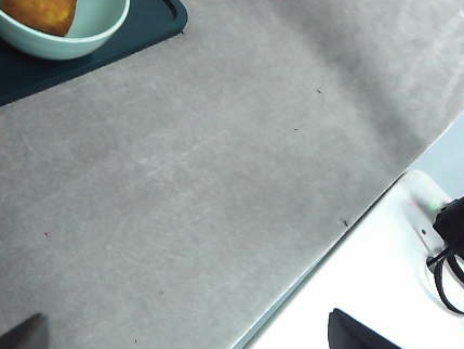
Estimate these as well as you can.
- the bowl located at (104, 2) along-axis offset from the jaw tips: 344 millimetres
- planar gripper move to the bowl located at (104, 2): left 73 millimetres; up 87 millimetres
